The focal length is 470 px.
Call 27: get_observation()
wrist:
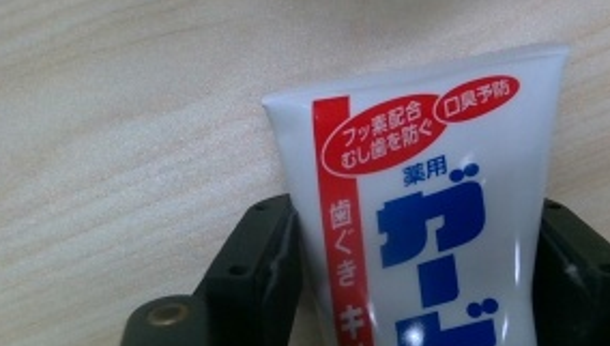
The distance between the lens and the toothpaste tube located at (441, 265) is 7.8 centimeters.
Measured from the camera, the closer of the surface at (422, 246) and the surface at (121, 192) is the surface at (422, 246).
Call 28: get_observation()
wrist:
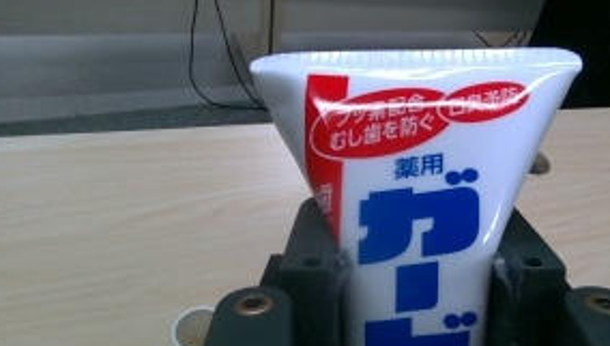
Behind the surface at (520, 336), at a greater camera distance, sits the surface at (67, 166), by 32.7 centimeters.
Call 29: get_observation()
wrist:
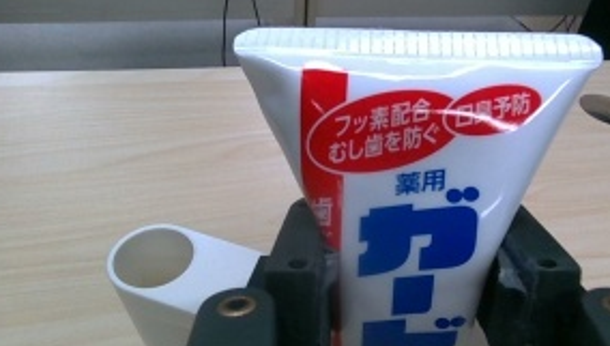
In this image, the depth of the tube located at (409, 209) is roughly 7.5 centimeters.
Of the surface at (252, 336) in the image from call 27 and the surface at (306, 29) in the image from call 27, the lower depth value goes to the surface at (252, 336) in the image from call 27.
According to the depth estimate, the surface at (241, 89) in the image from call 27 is 11.5 centimeters from the camera.
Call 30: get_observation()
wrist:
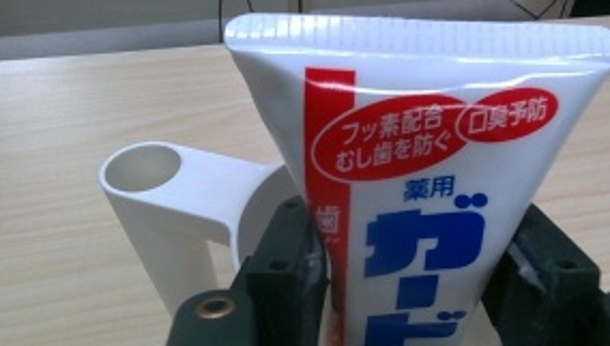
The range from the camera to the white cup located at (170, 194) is 12.4 centimeters.
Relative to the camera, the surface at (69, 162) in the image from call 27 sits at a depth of 11.7 centimeters.
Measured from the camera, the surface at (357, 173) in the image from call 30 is 6.3 centimeters away.
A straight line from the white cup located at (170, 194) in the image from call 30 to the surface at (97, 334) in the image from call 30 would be 11.1 centimeters long.
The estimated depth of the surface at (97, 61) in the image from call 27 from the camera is 11.8 centimeters.
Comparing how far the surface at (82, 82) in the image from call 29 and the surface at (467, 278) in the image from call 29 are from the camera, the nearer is the surface at (467, 278) in the image from call 29.
